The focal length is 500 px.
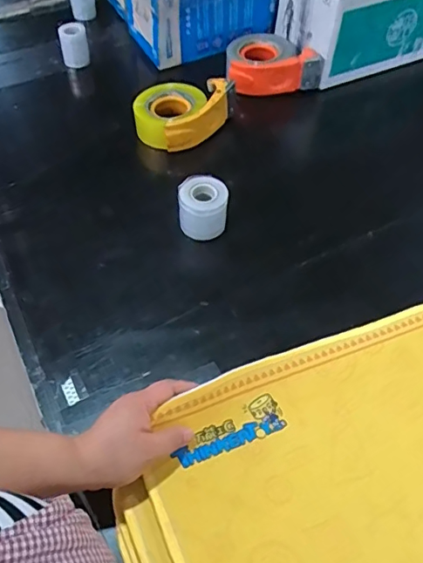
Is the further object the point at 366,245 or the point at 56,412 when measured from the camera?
the point at 366,245

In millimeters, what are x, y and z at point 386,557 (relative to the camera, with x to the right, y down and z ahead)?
(159, 253, 466)

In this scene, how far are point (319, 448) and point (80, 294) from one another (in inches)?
14.15

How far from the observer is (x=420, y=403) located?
1.834 ft

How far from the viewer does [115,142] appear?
0.88 m

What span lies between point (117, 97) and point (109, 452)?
76.2 centimetres

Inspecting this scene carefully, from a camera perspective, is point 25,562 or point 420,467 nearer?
point 25,562

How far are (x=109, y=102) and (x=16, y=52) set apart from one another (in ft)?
0.78

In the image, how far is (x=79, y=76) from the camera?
1.00 metres

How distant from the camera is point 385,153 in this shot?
36.30 inches

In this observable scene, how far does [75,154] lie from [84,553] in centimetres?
72.8

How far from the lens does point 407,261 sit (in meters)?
0.72

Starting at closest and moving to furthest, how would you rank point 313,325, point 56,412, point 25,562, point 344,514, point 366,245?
point 25,562 → point 344,514 → point 56,412 → point 313,325 → point 366,245

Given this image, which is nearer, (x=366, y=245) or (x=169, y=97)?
(x=366, y=245)

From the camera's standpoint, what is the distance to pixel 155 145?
865 millimetres

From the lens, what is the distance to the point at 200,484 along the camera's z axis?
1.613 feet

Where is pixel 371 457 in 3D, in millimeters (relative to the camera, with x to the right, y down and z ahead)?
(162, 181, 521)

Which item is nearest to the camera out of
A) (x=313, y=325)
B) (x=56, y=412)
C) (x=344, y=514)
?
(x=344, y=514)

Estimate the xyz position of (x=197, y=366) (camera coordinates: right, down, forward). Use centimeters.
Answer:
(-1.8, 10.5, 61.1)

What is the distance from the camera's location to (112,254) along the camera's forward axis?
2.345 feet

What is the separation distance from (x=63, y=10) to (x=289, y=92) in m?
0.56

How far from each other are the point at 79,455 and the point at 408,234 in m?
0.56

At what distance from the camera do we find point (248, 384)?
1.770 feet
